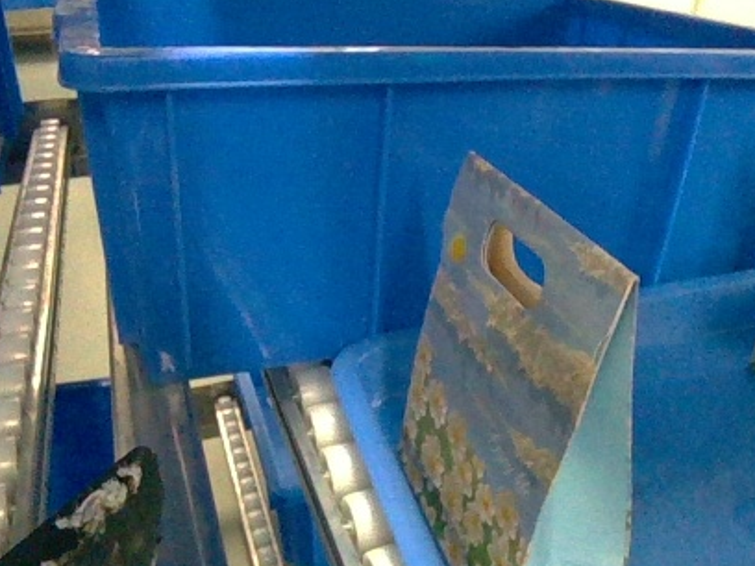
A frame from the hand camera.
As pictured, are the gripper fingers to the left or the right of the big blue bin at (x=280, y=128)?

Right.

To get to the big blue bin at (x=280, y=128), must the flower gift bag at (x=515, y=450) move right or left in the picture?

Left.

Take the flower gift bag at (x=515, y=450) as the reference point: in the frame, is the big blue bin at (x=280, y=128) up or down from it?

Up.

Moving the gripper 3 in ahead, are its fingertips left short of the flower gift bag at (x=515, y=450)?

Yes.

